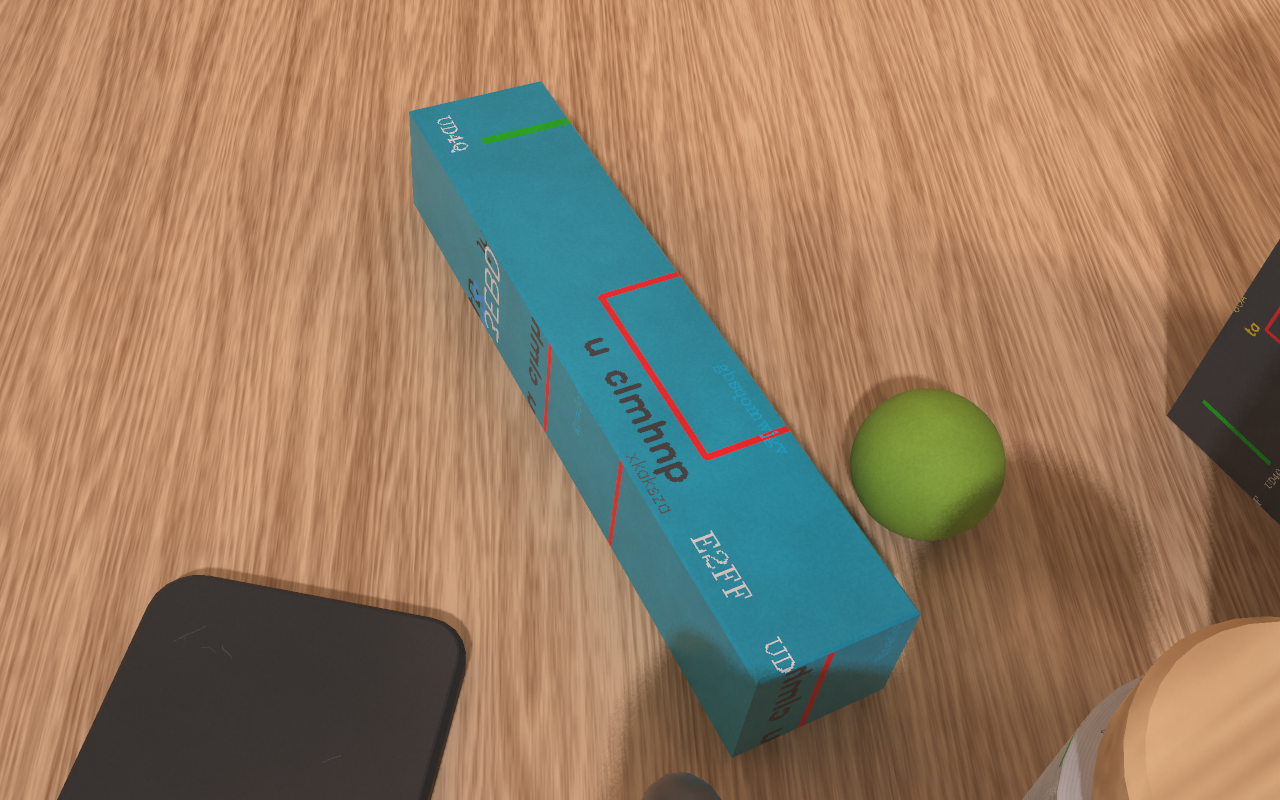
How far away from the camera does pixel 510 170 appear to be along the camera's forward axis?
375mm

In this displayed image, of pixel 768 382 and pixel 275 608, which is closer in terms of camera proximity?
pixel 275 608

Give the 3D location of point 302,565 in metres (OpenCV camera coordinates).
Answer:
(-0.085, 0.042, 0.329)

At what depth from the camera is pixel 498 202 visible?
1.202 ft

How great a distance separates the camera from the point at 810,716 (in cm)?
31.1

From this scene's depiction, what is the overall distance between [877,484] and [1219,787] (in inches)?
6.77

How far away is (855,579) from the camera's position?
0.297 m

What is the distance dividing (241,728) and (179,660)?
0.023 metres

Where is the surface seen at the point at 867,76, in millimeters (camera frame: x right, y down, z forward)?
(84, -119, 485)

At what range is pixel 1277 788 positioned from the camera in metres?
0.163

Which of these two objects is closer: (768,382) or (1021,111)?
(768,382)

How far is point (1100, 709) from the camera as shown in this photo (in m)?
0.189

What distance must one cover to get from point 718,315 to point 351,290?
110 mm

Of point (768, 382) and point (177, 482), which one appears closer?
point (177, 482)

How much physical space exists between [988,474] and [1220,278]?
158 millimetres

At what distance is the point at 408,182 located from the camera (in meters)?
0.424

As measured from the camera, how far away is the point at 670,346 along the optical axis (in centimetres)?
33.8

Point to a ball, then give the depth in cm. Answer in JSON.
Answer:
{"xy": [927, 464], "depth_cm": 32.4}
